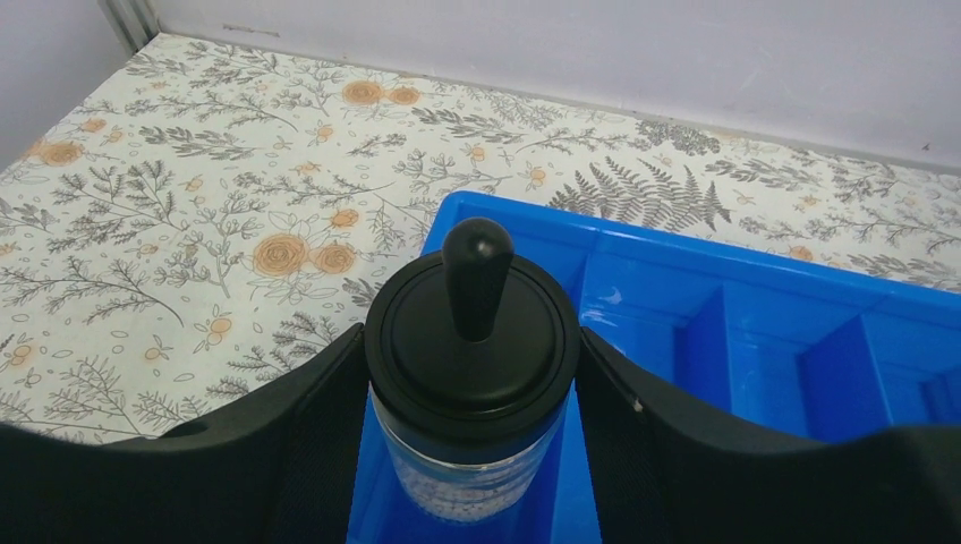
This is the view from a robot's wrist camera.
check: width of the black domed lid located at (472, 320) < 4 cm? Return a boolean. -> False
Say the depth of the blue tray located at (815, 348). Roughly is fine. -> About 32 cm
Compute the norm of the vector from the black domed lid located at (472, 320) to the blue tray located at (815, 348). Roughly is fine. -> About 30 cm
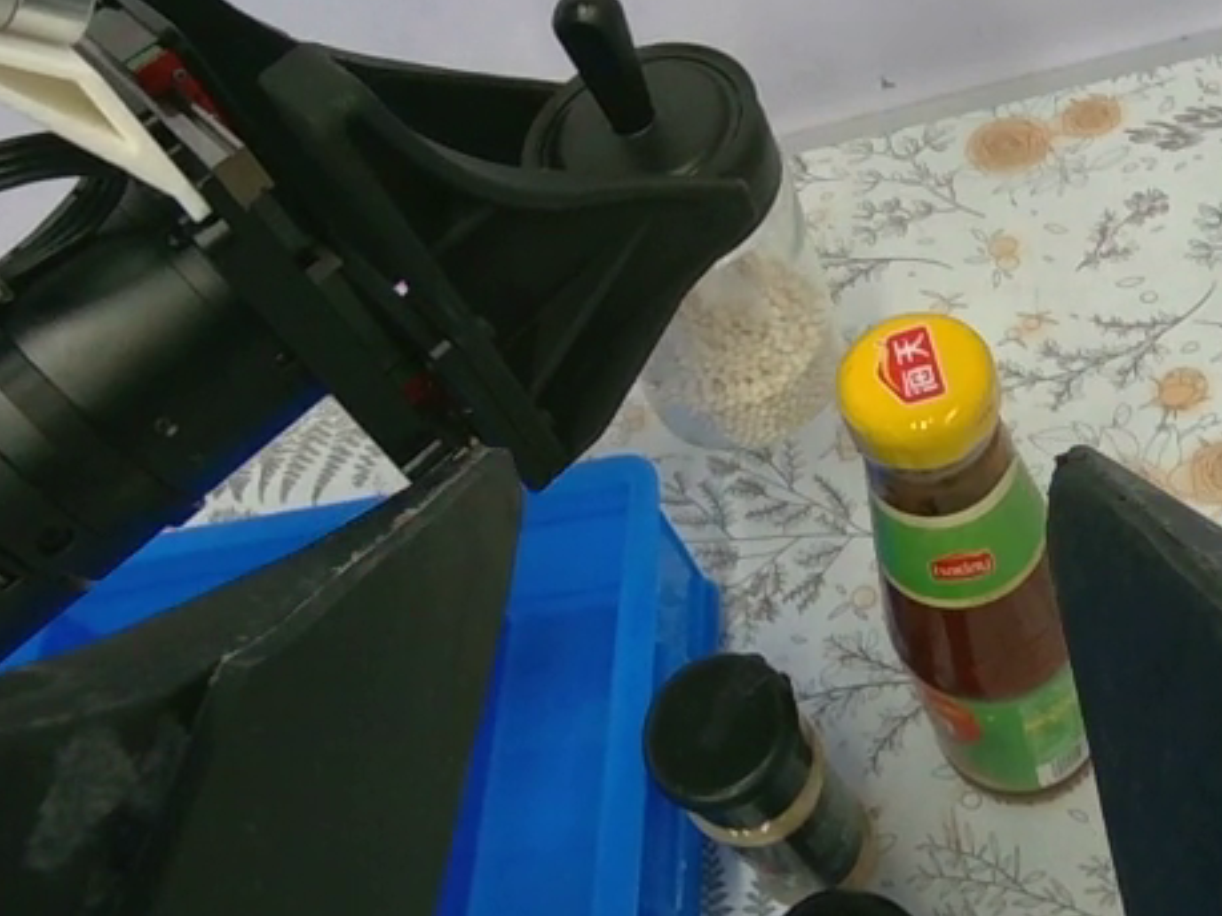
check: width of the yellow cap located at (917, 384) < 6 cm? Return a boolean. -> True
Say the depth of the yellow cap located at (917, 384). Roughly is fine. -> About 23 cm
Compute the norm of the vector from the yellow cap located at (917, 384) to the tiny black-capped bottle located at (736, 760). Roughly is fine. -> About 11 cm
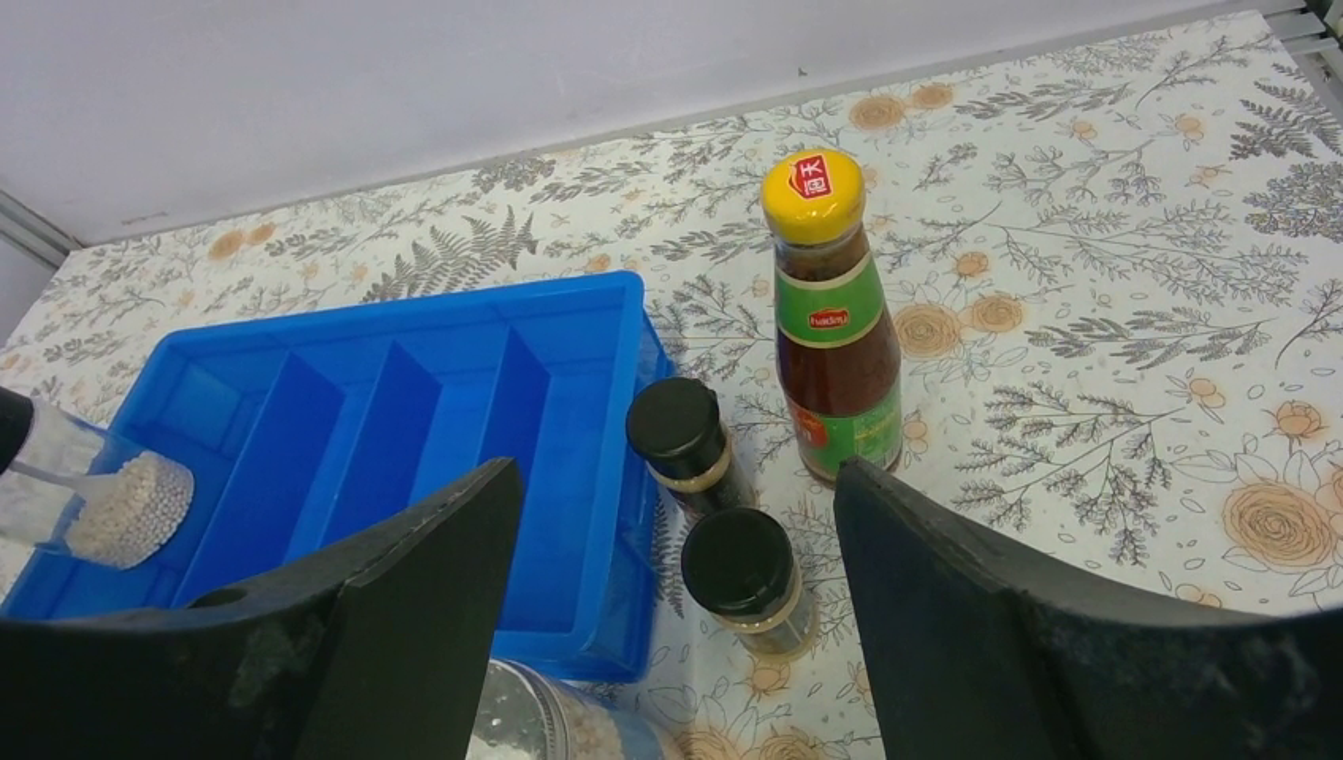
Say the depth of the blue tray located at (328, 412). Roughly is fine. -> About 47 cm
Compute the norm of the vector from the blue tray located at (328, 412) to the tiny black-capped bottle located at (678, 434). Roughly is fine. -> About 31 cm
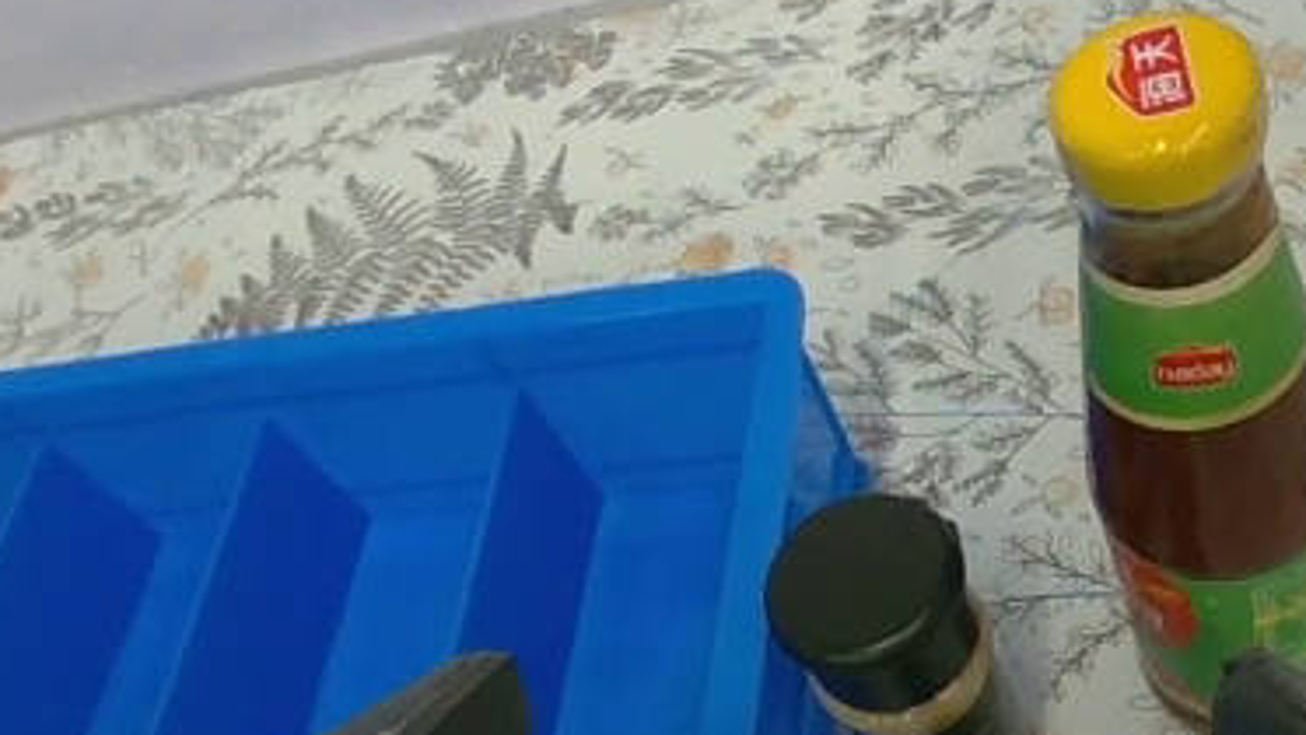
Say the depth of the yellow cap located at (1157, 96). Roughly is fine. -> About 23 cm
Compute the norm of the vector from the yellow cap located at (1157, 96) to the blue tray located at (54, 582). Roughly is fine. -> About 38 cm
